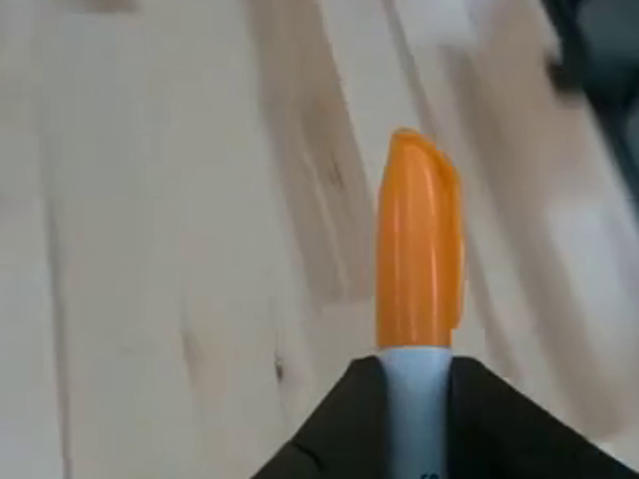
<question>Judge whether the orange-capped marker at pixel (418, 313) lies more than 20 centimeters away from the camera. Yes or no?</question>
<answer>no</answer>
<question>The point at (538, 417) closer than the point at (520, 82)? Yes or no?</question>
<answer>yes</answer>
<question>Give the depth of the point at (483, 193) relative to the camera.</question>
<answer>31.3 centimeters</answer>
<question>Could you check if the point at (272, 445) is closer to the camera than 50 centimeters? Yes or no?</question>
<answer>yes</answer>
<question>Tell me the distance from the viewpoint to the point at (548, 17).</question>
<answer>38.8 centimeters</answer>
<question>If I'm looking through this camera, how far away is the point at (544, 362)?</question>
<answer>27.7 centimeters</answer>
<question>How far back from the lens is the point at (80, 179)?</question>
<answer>26.8 centimeters</answer>
